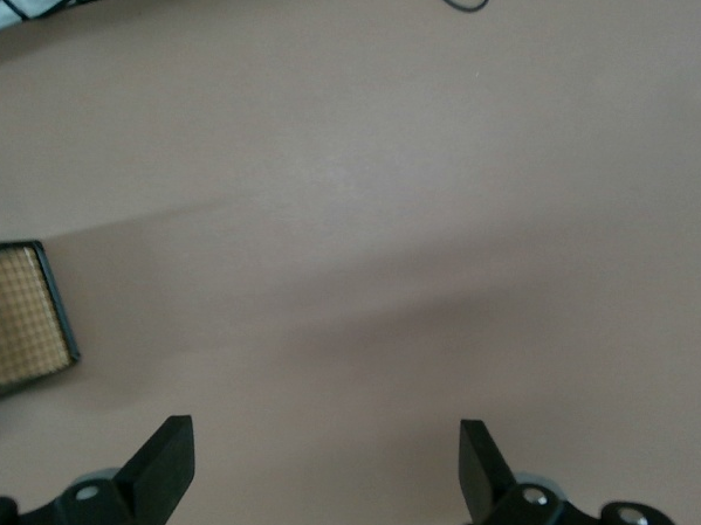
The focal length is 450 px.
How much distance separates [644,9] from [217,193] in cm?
52.1

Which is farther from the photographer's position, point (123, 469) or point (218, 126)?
point (218, 126)

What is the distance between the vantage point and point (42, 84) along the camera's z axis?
53.9 cm

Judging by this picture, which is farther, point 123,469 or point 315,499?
point 315,499

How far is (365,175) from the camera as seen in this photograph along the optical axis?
1.724 feet

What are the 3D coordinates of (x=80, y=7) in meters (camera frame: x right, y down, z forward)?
(-0.312, -0.294, 0.526)

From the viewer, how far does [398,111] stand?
515 millimetres

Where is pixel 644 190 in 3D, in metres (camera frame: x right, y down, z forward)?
(0.335, -0.083, 0.505)

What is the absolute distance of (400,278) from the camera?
53.5 cm

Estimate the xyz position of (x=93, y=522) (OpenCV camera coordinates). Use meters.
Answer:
(-0.055, 0.056, 0.098)

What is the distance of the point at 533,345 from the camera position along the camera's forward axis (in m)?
0.532

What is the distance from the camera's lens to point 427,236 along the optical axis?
1.732ft

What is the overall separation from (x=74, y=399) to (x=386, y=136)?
0.512 metres

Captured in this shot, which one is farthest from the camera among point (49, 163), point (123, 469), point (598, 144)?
point (49, 163)

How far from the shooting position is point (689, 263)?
1.672 feet

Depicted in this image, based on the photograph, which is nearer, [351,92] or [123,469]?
[123,469]

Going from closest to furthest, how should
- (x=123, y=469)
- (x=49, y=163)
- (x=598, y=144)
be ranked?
1. (x=123, y=469)
2. (x=598, y=144)
3. (x=49, y=163)

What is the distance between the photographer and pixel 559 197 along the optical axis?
0.512m

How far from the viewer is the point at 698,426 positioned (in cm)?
52.8

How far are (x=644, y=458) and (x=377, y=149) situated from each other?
49.3 centimetres

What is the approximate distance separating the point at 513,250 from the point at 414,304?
0.428 ft

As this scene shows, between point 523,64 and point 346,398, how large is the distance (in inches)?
17.30

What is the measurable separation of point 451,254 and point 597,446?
29.6 centimetres
